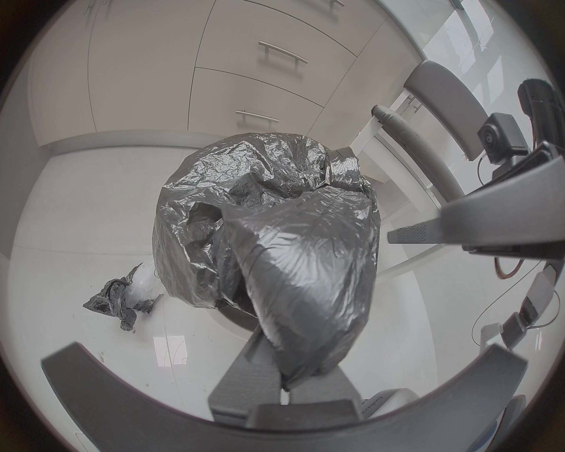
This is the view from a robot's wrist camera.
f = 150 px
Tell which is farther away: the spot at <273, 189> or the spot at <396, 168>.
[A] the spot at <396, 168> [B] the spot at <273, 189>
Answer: A
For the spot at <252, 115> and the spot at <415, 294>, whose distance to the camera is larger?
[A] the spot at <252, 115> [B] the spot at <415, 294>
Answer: B
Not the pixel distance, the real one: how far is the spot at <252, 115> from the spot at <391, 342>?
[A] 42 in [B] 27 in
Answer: A
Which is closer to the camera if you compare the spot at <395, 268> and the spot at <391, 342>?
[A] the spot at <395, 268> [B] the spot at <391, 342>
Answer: A
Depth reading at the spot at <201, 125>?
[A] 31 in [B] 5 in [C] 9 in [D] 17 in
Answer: D
